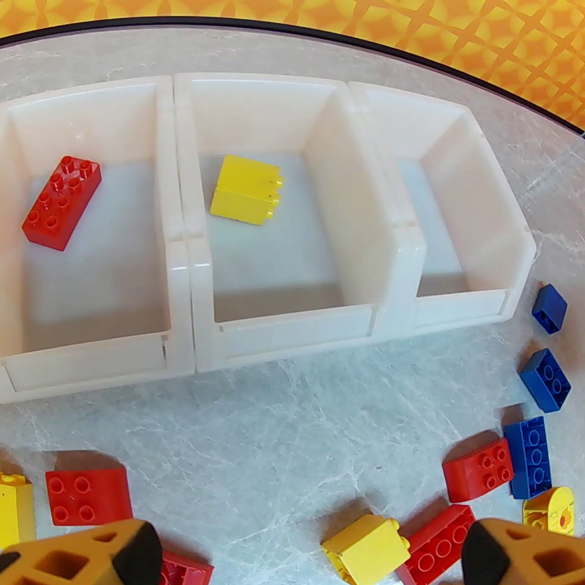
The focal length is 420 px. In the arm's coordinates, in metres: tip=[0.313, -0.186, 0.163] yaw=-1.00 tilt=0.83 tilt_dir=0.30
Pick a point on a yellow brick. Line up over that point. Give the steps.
Yellow brick: pixel (368, 550)
Spot straight below the gripper: (207, 488)
Gap right in the image: about 0.088 m
Gap up in the image: about -0.039 m
Image right, in the arm's axes = (cos(yaw), sin(yaw)) = (cos(-1.00), sin(-1.00)) = (0.540, -0.841)
Image up, in the arm's axes = (-sin(yaw), cos(yaw)) = (0.841, 0.540)
Move = gap right * image right + gap up * image up = 0.088 * (0.540, -0.841) + (-0.039) * (0.841, 0.540) = (0.015, -0.095) m
Goal = tip + move = (0.313, -0.186) + (0.015, -0.095) = (0.328, -0.281) m
Length of the move = sqrt(0.015^2 + (-0.095)^2) = 0.096 m
Lined up to begin with (within 0.02 m)? 0.096 >= 0.02, so no
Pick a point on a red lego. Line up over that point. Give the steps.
Red lego: pixel (51, 221)
Spot straight below the gripper: (207, 488)
Gap right in the image: about -0.116 m
Gap up in the image: about 0.154 m
Image right, in the arm's axes = (cos(yaw), sin(yaw)) = (cos(-1.00), sin(-1.00)) = (0.540, -0.841)
Image up, in the arm's axes = (-sin(yaw), cos(yaw)) = (0.841, 0.540)
Move = gap right * image right + gap up * image up = -0.116 * (0.540, -0.841) + 0.154 * (0.841, 0.540) = (0.067, 0.181) m
Goal = tip + move = (0.313, -0.186) + (0.067, 0.181) = (0.380, -0.005) m
Length of the move = sqrt(0.067^2 + 0.181^2) = 0.193 m
Lined up to begin with (within 0.02 m)? 0.193 >= 0.02, so no
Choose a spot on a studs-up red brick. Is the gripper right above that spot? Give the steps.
Studs-up red brick: pixel (473, 475)
Spot straight below the gripper: (207, 488)
Gap right in the image: about 0.178 m
Gap up in the image: about 0.000 m
Image right, in the arm's axes = (cos(yaw), sin(yaw)) = (cos(-1.00), sin(-1.00)) = (0.540, -0.841)
Image up, in the arm's axes = (-sin(yaw), cos(yaw)) = (0.841, 0.540)
Move = gap right * image right + gap up * image up = 0.178 * (0.540, -0.841) + 0.000 * (0.841, 0.540) = (0.096, -0.150) m
Goal = tip + move = (0.313, -0.186) + (0.096, -0.150) = (0.409, -0.336) m
Length of the move = sqrt(0.096^2 + (-0.150)^2) = 0.178 m
Lined up (within 0.02 m)? 0.178 >= 0.02, so no
